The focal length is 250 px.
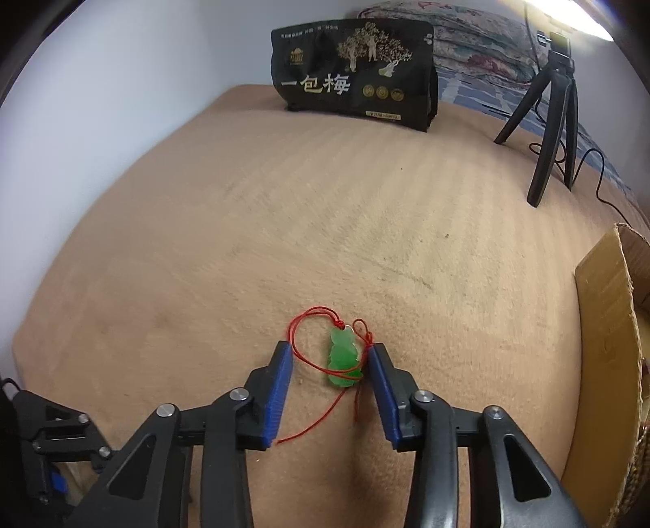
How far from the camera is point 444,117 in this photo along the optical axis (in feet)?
0.905

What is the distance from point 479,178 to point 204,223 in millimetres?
264

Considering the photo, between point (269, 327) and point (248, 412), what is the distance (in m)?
0.073

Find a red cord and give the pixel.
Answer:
[302, 337]

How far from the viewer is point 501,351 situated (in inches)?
4.54

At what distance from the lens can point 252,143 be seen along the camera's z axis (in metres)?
0.270

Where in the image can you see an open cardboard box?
(609, 345)

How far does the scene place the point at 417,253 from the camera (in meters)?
0.157

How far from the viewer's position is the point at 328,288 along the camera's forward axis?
0.496 feet

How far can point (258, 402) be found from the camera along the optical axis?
7.4 centimetres

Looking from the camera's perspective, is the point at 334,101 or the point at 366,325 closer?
the point at 366,325

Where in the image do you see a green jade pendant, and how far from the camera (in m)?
[343,358], 0.124 m

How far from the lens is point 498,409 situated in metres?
0.065

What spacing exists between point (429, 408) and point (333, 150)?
24.6 centimetres

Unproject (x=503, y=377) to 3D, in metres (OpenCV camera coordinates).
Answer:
(0.100, 0.054, 0.107)

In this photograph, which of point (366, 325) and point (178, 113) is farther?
point (178, 113)

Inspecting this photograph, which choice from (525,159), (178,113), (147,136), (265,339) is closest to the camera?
(265,339)

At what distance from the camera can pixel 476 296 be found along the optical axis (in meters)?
0.136

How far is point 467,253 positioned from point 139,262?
0.905 feet

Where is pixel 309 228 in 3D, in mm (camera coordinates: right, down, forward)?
(-12, -39, 178)
